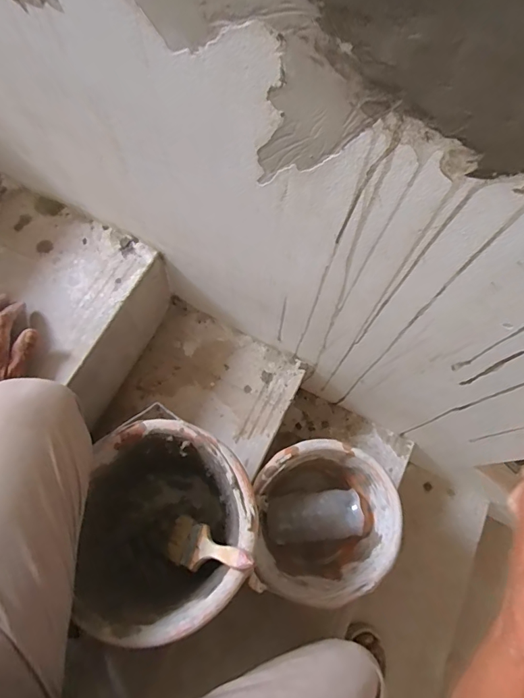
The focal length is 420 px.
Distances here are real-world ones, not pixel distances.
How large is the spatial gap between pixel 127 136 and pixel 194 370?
0.416 meters

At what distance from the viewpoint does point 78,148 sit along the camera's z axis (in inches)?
18.83

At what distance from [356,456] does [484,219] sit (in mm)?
491

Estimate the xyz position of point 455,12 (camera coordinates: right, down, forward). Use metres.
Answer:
(0.099, -0.172, 0.212)

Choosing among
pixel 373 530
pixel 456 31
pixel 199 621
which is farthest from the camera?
pixel 373 530

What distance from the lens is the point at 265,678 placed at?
508 mm

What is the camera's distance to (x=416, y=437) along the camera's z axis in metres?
0.844

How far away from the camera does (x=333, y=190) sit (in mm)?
361

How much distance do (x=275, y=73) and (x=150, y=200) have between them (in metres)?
0.271

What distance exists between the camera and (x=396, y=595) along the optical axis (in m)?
0.914

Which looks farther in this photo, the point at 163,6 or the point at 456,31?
the point at 163,6

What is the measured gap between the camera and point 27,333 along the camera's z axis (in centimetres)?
53.1

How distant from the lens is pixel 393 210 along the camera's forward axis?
35.1cm

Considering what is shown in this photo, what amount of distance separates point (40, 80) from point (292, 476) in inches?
27.20

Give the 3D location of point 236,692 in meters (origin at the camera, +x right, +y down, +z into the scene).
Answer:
(-0.031, 0.404, 0.490)

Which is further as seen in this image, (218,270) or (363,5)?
(218,270)

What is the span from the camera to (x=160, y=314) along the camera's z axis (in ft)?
2.416

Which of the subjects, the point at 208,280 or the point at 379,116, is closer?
the point at 379,116

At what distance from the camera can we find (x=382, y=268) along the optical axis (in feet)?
1.388

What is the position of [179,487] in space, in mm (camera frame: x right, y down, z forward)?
(-129, 217, 654)

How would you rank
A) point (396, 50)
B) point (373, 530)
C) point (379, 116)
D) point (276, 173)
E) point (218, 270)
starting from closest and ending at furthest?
1. point (396, 50)
2. point (379, 116)
3. point (276, 173)
4. point (218, 270)
5. point (373, 530)

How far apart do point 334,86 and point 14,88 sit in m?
0.369

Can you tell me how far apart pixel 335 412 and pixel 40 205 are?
66.7 cm
